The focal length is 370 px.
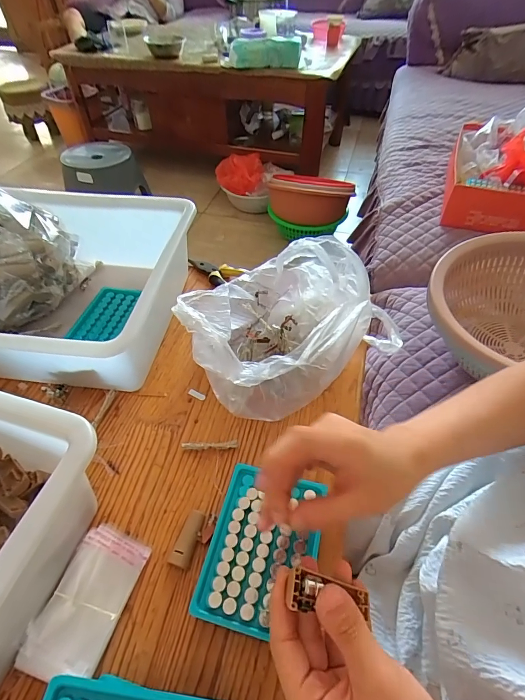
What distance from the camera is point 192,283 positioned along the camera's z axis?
1.918ft

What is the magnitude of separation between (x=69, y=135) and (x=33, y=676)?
2166mm

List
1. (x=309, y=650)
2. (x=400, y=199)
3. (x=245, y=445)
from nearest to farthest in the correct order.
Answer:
(x=309, y=650)
(x=245, y=445)
(x=400, y=199)

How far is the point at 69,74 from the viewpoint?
1612mm

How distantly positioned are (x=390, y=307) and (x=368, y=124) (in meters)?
2.030

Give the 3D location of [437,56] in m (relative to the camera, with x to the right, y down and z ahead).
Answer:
(0.696, -1.171, 1.481)

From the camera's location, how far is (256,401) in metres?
0.409

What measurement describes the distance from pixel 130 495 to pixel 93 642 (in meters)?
0.119

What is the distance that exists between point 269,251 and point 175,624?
4.533ft

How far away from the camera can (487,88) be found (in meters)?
1.324

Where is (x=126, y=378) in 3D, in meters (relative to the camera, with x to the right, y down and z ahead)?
(-0.159, 0.033, 0.435)

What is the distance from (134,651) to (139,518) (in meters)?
0.103

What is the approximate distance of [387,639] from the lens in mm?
350

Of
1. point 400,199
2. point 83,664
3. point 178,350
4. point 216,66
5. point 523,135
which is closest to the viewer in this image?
point 83,664

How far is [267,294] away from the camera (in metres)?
0.493

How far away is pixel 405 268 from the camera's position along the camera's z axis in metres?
0.787

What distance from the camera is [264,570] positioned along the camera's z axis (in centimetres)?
31.9

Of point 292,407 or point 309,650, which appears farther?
point 292,407

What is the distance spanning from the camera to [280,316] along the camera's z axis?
0.487 m

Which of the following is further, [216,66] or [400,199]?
[216,66]

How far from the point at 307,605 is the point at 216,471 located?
0.203 m

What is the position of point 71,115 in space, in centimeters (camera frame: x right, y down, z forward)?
(-89.3, -110.0, 174.0)

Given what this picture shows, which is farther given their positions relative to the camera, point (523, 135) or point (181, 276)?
point (523, 135)
